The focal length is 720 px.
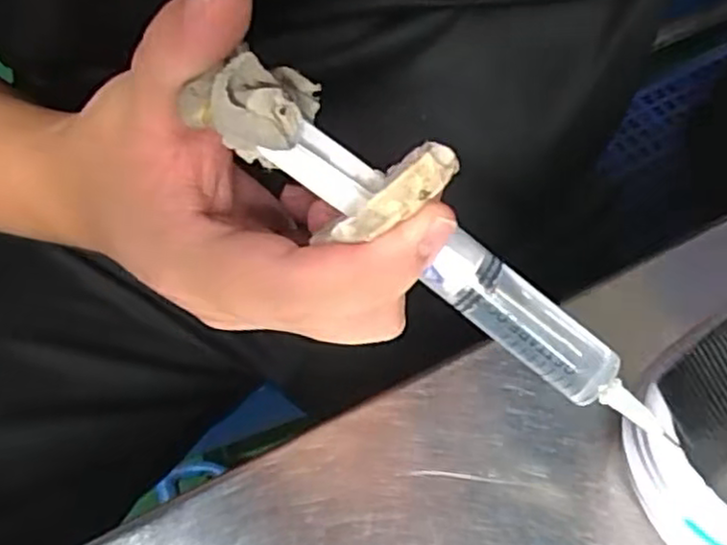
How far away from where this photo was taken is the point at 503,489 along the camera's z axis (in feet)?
0.747

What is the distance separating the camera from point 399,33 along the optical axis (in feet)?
0.948

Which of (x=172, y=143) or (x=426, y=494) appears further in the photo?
(x=426, y=494)

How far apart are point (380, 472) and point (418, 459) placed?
0.013 m

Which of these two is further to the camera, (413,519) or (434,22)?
(434,22)

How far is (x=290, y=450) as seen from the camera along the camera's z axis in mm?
236

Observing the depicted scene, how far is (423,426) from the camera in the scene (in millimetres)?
240

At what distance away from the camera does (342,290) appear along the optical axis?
0.164 metres

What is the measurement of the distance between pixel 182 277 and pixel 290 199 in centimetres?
6.6

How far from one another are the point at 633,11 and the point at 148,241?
0.239 metres

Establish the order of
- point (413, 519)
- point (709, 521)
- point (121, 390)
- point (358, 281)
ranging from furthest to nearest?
point (121, 390), point (413, 519), point (709, 521), point (358, 281)

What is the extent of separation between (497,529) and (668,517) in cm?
5.1

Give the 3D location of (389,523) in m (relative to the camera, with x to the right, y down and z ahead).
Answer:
(0.008, 0.078, 0.224)

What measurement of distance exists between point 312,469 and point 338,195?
0.319 ft

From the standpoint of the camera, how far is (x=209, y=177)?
7.76 inches

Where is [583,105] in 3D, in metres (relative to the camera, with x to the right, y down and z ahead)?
(0.098, -0.074, 0.320)

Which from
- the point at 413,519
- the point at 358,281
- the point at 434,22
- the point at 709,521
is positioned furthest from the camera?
the point at 434,22

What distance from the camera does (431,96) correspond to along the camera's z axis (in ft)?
0.990

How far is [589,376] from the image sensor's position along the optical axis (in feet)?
0.600

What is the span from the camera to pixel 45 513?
0.324m

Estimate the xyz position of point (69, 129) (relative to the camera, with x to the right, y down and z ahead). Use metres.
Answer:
(-0.090, -0.044, 0.220)

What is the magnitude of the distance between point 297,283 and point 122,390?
0.230m
